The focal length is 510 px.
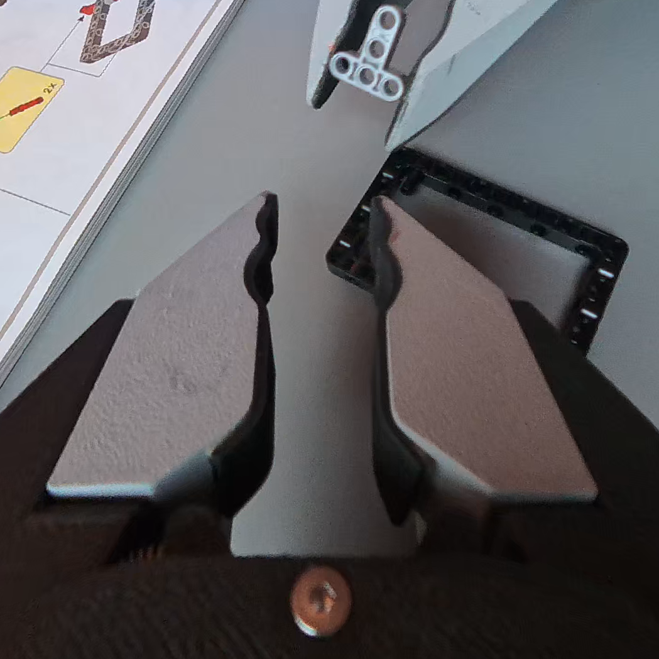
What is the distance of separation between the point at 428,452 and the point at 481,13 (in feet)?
0.387

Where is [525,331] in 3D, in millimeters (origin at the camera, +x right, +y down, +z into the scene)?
(34, -1, 89)

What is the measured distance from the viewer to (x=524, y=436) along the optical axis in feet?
0.242

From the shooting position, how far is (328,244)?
0.184 metres

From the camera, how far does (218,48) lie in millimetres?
214

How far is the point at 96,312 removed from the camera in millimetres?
185

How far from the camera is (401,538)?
0.159m

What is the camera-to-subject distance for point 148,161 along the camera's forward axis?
7.93 inches

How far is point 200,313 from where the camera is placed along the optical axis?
0.092m

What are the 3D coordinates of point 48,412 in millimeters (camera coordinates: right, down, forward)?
(-41, 11, 76)

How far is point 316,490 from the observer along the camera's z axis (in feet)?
0.538

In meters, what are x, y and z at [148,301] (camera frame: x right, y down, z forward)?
(-0.034, -0.006, 0.095)

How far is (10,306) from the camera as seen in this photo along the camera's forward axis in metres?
0.182

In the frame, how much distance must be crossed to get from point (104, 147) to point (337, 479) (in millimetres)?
155
